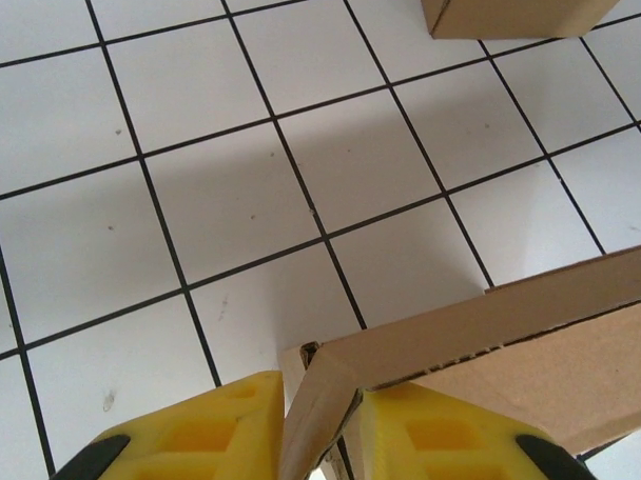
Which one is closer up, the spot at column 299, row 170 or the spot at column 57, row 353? the spot at column 57, row 353
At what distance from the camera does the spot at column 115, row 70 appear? 30.5 cm
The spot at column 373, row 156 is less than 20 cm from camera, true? no
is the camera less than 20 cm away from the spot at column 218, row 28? no
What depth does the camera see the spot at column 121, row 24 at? 31.6 cm
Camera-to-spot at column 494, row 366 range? 12.4 cm
